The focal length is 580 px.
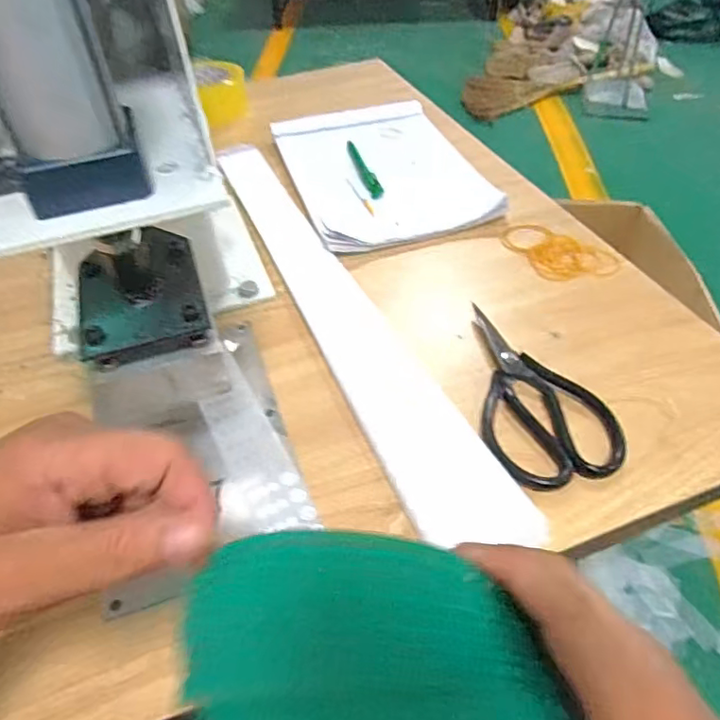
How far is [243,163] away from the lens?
0.735 m

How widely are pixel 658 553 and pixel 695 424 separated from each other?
894 millimetres

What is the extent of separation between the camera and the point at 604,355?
0.489 m

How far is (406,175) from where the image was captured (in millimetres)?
713

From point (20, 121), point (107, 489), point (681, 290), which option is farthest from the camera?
point (681, 290)

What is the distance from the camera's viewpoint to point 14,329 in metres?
0.572

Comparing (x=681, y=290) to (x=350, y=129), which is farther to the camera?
(x=681, y=290)

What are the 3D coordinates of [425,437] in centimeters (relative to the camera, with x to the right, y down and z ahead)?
(4.9, 5.8, 43.4)

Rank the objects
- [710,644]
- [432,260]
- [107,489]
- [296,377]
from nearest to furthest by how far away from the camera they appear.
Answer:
[107,489] < [296,377] < [432,260] < [710,644]

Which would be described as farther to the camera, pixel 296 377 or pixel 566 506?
pixel 296 377

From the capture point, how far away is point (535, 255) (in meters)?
0.598

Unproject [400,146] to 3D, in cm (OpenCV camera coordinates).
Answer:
(5.3, -28.0, 76.4)

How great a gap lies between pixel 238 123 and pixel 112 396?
2.154ft

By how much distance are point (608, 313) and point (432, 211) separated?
22.5 centimetres

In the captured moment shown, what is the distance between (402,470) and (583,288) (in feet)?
0.915

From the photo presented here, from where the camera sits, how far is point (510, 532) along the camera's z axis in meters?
0.378

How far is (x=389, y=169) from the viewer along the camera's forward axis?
0.725 metres

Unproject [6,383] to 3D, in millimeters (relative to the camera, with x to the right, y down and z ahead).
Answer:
(-318, 21, 522)

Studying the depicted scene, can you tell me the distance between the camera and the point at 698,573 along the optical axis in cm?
115.3

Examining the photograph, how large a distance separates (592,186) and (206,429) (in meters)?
2.147

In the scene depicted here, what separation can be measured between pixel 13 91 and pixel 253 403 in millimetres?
276

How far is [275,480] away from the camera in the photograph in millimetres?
424

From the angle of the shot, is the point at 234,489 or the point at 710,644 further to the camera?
the point at 710,644
